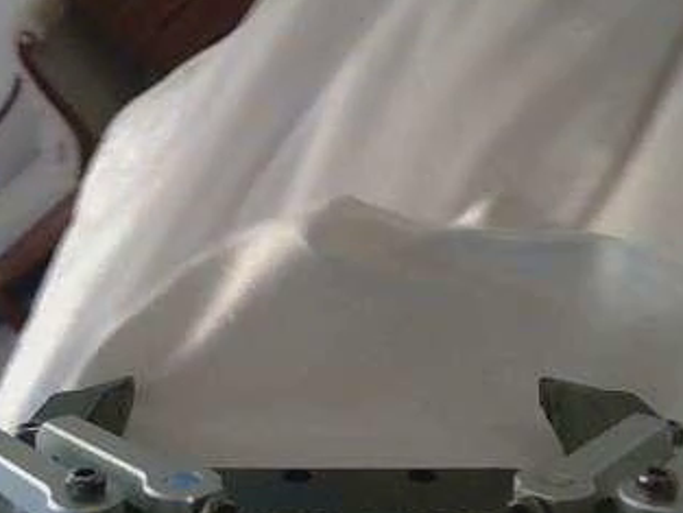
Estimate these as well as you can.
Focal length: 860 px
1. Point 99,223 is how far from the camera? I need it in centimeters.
130.5 cm
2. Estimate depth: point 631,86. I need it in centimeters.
39.2 cm
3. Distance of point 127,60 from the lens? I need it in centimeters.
337.8 cm
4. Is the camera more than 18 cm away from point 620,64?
Yes
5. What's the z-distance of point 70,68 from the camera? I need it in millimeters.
3036 mm
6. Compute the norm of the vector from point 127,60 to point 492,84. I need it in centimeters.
319.9 cm
